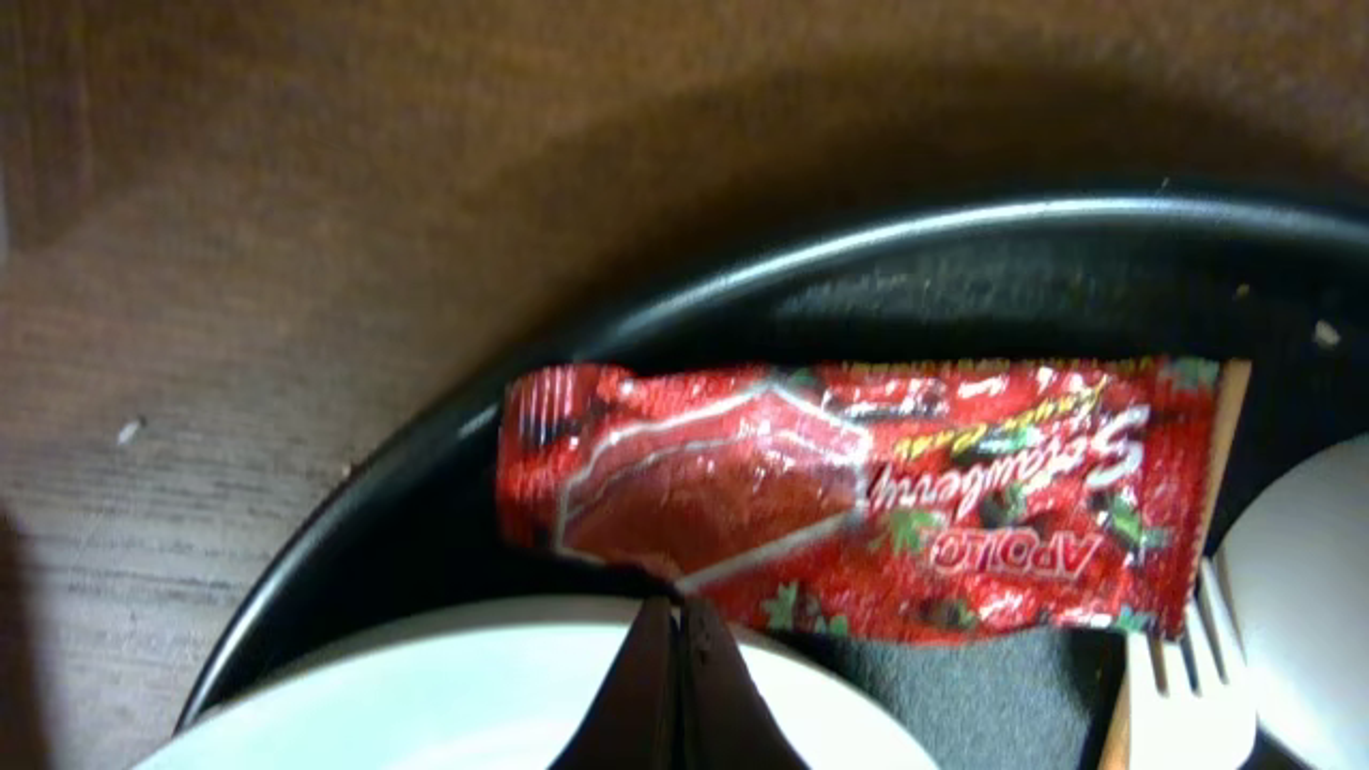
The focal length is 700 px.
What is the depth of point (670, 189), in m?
0.126
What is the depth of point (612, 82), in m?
0.121
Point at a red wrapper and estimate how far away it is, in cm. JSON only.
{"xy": [910, 501], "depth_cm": 13.0}
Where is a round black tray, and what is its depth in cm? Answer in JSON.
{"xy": [1100, 274], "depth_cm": 12.8}
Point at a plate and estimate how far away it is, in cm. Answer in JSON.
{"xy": [458, 687], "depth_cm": 12.1}
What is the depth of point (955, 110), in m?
0.124
